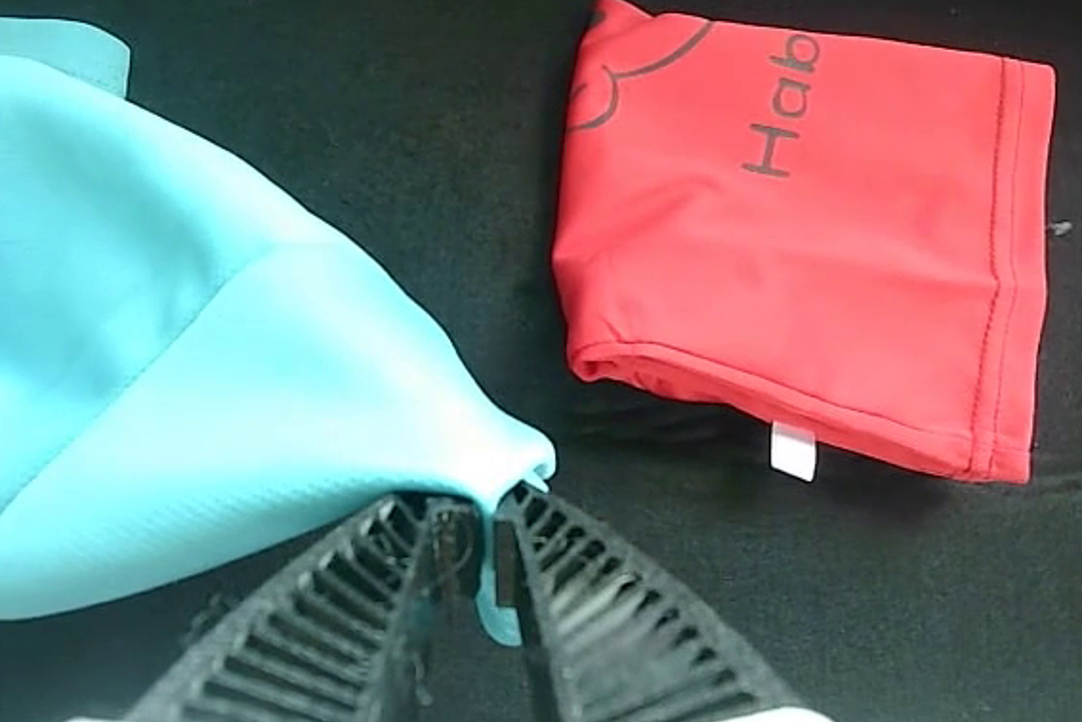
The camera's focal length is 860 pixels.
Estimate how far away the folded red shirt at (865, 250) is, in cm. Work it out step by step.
Actual size ≈ 15.5 cm
Edge pixels: (558, 203), (1047, 278)
Size in the image = √((1047 − 558)² + (278 − 203)²) = 495 px
Distance = focal length × actual size ÷ size in the image = 860 × 15.5 ÷ 495 = 26.9 cm
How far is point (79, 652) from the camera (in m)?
0.23
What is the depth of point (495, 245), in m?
0.28
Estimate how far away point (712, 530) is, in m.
0.27
